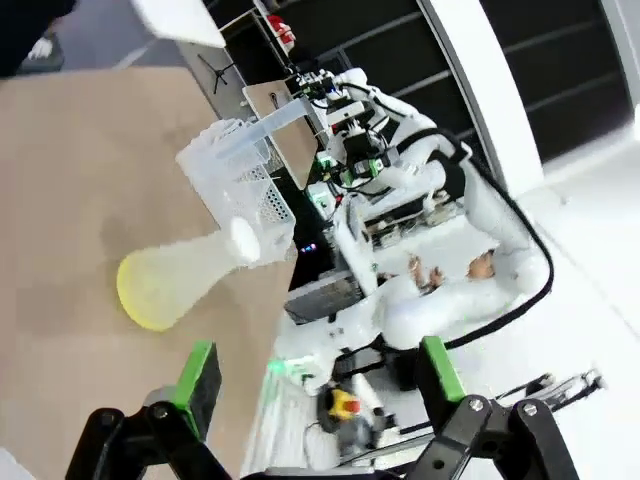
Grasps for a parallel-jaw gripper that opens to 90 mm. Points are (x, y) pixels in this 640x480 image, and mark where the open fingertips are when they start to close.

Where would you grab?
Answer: [[215, 215], [236, 289]]

